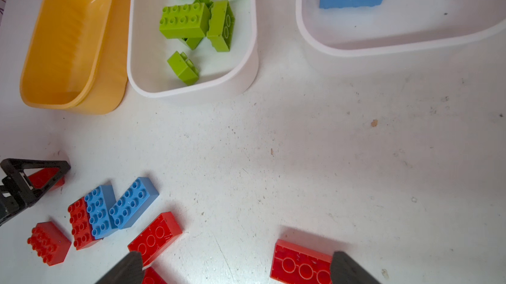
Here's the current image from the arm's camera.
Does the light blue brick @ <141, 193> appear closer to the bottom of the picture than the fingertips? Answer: No.
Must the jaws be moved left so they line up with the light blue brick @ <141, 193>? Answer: yes
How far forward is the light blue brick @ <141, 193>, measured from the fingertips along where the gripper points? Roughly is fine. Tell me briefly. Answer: About 154 millimetres along the axis.
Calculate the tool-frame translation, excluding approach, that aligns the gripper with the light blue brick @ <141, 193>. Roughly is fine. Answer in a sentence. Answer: Shift 120 millimetres to the left and 86 millimetres down.
